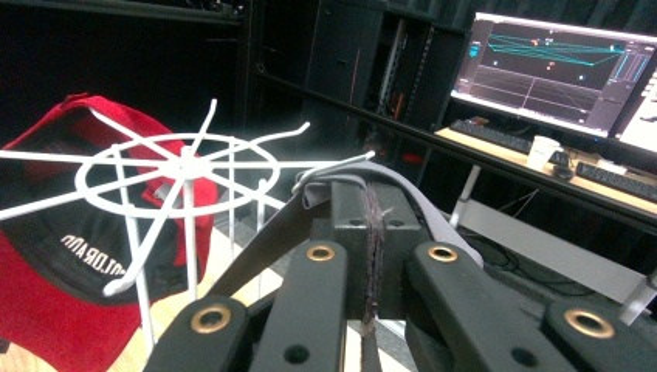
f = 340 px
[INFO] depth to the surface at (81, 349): 31 cm
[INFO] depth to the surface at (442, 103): 144 cm
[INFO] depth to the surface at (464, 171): 200 cm
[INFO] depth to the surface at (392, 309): 8 cm
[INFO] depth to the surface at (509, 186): 173 cm
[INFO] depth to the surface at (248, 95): 152 cm
